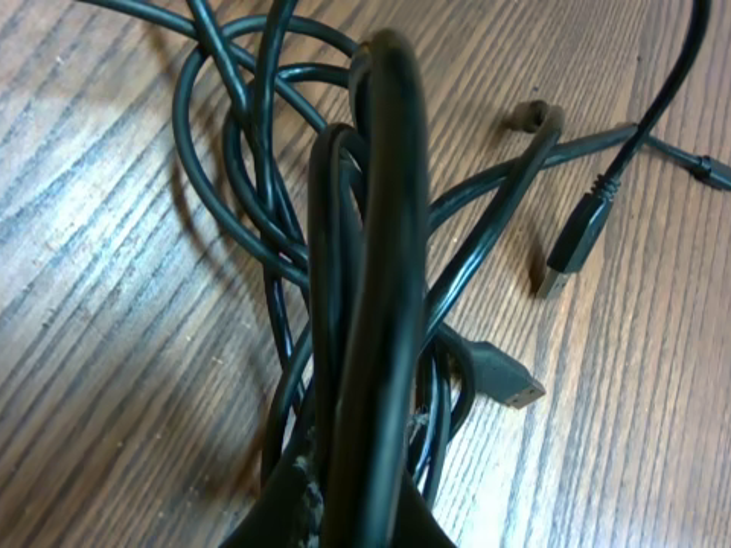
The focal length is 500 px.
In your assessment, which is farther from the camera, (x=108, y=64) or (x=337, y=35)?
(x=337, y=35)

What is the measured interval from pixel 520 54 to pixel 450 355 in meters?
0.13

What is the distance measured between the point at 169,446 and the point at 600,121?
0.21 meters

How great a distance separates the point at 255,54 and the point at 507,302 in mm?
122

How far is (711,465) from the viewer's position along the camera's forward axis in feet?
0.72

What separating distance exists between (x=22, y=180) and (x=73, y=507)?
8.3 cm

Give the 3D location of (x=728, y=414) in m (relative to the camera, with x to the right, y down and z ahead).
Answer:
(0.167, 0.065, 0.229)

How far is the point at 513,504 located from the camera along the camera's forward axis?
173 mm

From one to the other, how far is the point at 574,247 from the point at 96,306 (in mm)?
163

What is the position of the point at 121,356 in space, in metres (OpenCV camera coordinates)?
(-0.064, 0.022, 0.128)

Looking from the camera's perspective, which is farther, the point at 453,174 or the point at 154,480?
the point at 453,174

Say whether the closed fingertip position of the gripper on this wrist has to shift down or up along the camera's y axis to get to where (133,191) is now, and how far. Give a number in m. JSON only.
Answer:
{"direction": "up", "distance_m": 0.057}

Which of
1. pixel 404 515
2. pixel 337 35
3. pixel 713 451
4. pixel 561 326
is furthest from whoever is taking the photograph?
pixel 713 451

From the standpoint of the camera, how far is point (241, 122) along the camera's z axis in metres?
0.14

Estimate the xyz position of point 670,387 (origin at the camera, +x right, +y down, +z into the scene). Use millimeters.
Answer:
(132, 49, 215)

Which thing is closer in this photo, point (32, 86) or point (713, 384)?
point (32, 86)

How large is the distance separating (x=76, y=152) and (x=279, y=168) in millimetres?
56

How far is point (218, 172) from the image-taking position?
146mm

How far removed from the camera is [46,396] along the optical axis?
0.12 metres

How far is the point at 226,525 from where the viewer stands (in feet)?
0.44

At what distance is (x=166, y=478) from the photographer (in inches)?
5.05

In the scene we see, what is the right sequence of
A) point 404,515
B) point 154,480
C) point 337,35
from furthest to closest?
point 337,35 > point 154,480 > point 404,515

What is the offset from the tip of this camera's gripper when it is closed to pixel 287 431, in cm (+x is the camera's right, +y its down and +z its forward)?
(-1.8, 1.0, 4.2)

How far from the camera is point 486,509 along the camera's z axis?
16.8 centimetres

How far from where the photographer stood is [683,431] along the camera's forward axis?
0.704 ft

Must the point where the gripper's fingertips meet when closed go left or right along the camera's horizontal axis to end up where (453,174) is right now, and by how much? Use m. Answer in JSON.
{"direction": "right", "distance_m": 0.035}

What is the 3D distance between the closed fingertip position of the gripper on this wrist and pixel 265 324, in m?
0.06
